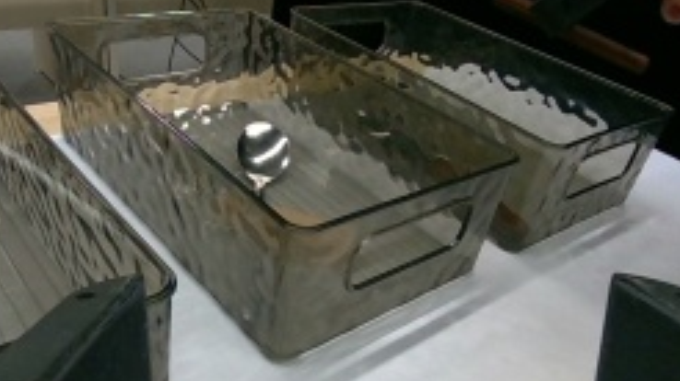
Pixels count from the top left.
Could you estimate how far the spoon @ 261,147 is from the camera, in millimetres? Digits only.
394
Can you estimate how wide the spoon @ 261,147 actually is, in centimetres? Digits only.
3.6
